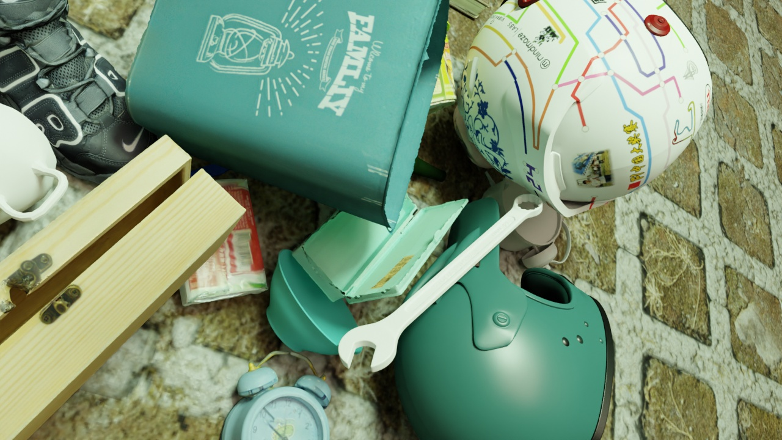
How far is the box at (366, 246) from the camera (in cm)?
58.4
